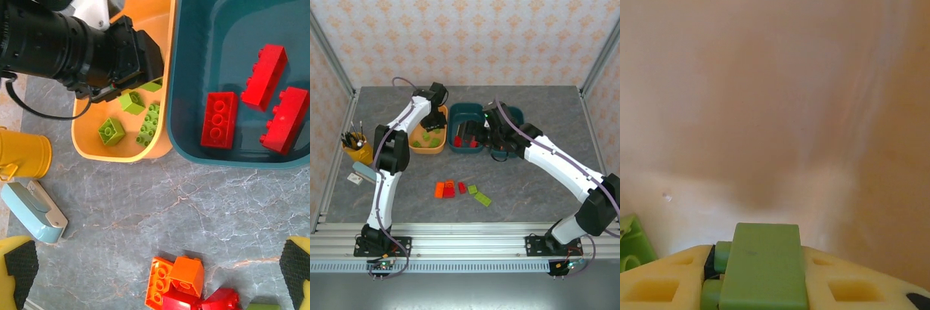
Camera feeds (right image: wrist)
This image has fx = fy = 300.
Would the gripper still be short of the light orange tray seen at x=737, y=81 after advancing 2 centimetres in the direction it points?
Yes
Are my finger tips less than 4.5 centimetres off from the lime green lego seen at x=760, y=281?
Yes
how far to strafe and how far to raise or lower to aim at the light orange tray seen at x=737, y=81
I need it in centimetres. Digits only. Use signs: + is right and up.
(-0.5, +4.9)
